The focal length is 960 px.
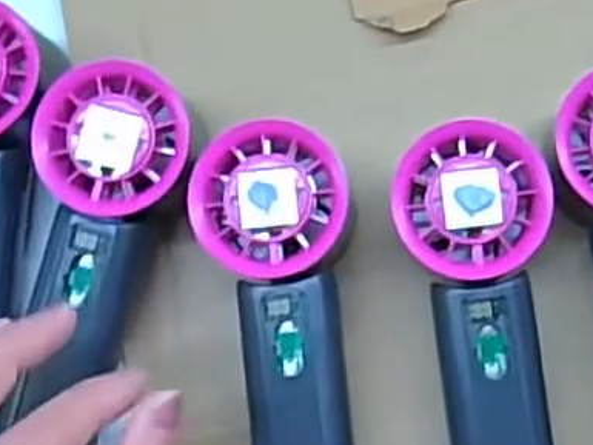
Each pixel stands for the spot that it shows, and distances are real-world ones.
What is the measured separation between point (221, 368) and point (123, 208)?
0.08 m

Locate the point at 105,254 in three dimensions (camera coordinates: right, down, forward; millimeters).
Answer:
(-70, 12, 366)

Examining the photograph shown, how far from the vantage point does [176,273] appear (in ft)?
1.32

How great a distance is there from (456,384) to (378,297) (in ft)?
0.18

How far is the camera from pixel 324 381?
0.35m

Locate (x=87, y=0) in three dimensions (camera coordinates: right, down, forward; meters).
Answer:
(-0.091, -0.098, 0.430)

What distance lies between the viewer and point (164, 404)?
0.31 metres

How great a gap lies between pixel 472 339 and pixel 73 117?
16.7 cm

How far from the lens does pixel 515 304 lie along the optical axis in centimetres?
34.3

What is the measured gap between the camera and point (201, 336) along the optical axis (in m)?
0.40

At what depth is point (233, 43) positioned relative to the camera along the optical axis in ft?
1.39

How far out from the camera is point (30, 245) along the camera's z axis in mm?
399

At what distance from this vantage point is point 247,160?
0.35 m

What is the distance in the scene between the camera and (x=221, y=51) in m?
0.42

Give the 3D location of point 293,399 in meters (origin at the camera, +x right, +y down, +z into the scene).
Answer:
(0.000, 0.063, 0.350)

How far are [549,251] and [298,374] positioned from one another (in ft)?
0.51
